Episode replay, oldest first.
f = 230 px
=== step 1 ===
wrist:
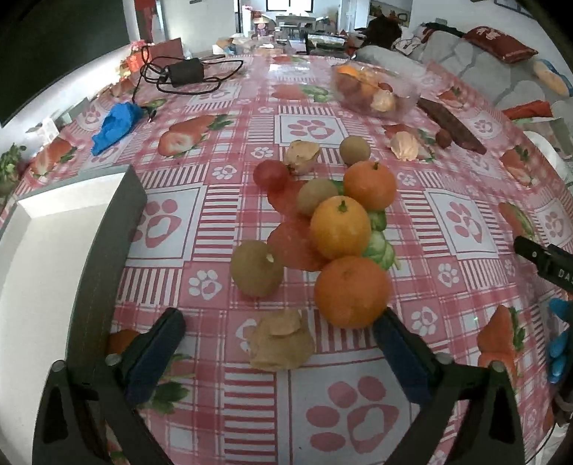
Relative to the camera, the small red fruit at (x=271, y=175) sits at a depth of 0.15 metres.
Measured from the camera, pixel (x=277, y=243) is 0.14 metres away.
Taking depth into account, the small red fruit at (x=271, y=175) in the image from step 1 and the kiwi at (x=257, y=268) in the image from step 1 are 0.07 metres apart.
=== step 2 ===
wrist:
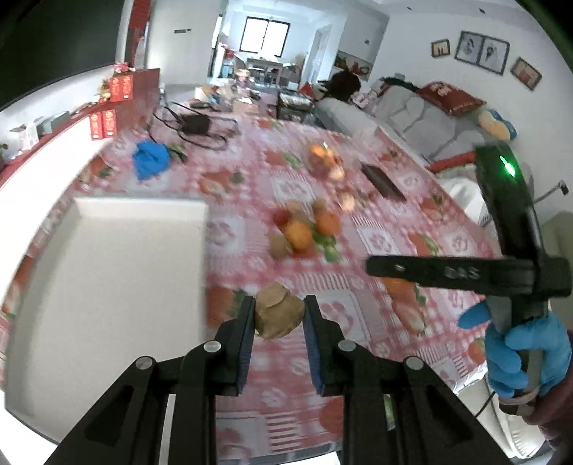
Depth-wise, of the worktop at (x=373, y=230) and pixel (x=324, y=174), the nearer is the worktop at (x=373, y=230).
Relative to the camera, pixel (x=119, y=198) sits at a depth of 0.24 metres.
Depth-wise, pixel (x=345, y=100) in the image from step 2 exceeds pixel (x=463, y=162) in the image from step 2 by 1.57 metres.
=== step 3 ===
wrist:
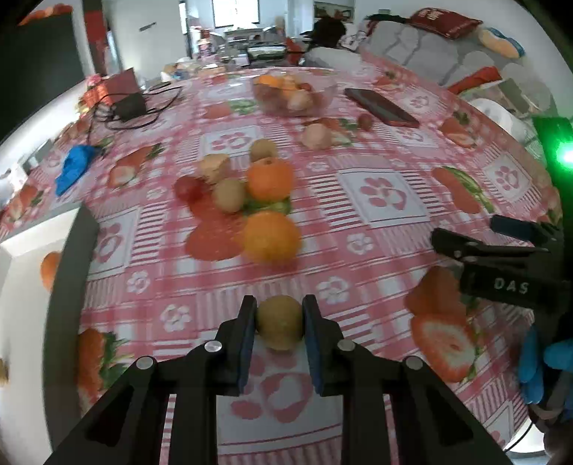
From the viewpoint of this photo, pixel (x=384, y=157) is 0.23 metres away.
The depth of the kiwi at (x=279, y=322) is 0.10 metres.
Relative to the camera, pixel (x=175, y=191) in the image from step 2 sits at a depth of 0.32 metres.
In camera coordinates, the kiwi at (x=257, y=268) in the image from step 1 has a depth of 0.10 metres.
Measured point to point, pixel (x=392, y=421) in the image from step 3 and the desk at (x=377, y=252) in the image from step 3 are 0.11 metres apart.
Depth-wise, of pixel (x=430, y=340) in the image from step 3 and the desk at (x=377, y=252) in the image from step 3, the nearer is pixel (x=430, y=340) in the image from step 3.
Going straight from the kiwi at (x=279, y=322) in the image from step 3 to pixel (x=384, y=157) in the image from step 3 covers 0.21 metres.
